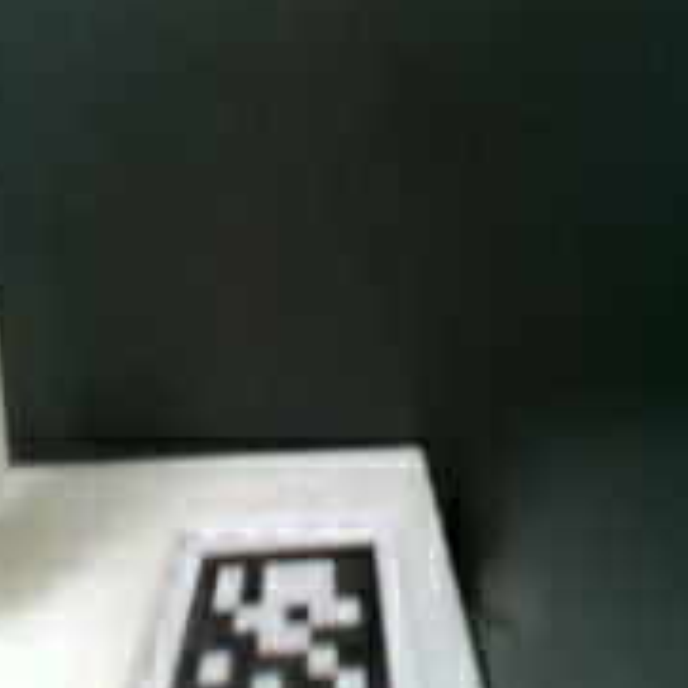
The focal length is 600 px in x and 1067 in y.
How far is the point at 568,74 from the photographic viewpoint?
0.261ft

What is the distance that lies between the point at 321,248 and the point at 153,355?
0.026m

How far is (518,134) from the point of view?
0.266 ft

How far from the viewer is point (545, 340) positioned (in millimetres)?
86

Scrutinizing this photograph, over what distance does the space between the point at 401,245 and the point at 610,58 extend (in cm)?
3.0

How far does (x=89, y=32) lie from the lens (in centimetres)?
7.8

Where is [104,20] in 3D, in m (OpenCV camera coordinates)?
(-0.031, -0.023, 0.078)

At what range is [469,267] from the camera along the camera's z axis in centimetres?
8.4

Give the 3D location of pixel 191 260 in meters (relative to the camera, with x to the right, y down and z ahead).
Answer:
(-0.021, -0.007, 0.084)

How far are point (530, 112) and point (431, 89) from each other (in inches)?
0.53

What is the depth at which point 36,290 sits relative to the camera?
86mm

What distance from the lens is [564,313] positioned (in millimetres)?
85

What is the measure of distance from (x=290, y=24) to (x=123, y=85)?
0.89 inches

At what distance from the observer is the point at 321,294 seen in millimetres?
85

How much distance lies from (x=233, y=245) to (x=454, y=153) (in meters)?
0.031

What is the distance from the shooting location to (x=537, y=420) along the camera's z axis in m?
0.088

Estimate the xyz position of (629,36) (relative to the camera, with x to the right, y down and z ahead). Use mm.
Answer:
(37, -23, 79)
